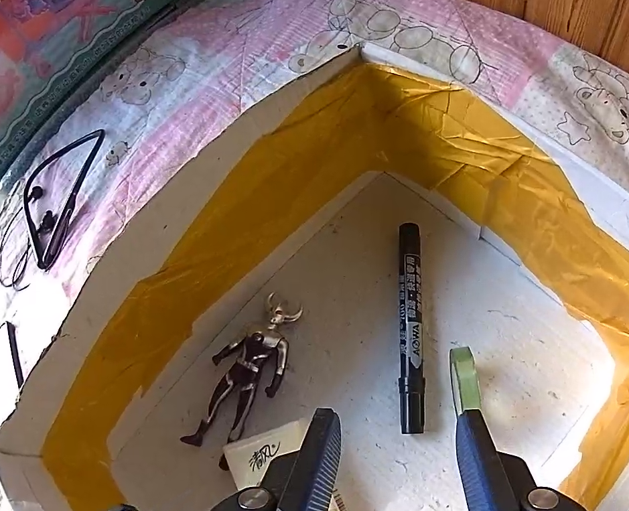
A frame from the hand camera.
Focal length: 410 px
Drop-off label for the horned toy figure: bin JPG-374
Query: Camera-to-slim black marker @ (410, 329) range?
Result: 234 millimetres
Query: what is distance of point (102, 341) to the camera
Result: 203 millimetres
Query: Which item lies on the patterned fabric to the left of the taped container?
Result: A pair of black neckband earphones lies on the fabric.
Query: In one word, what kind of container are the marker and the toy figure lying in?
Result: Box
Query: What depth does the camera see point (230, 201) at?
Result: 221 millimetres
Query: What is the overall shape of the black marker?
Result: Long and cylindrical
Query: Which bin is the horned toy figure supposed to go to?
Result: Bin JPG-374
